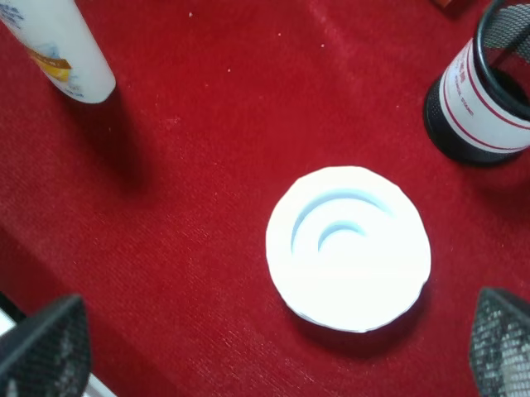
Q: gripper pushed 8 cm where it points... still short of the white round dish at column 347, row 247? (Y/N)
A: Y
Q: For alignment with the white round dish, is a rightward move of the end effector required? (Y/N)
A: Y
